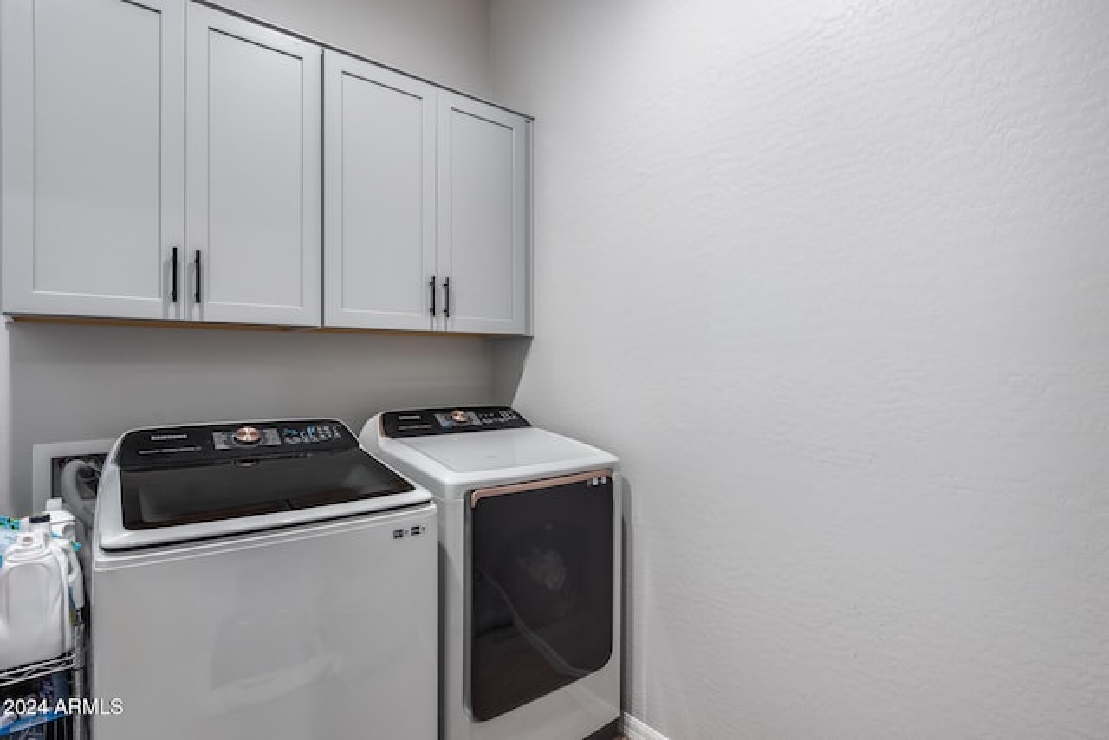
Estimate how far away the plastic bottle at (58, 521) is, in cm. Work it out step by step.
Endpoints: (53, 498), (67, 539)
Actual size ≈ 10.4 cm
Size in pixels = √((67 - 53)² + (539 - 498)²) = 43 px
Focal length ≈ 570 px
Depth = focal length · actual size / size in pixels = 570 · 10.4 / 43 = 137.9 cm
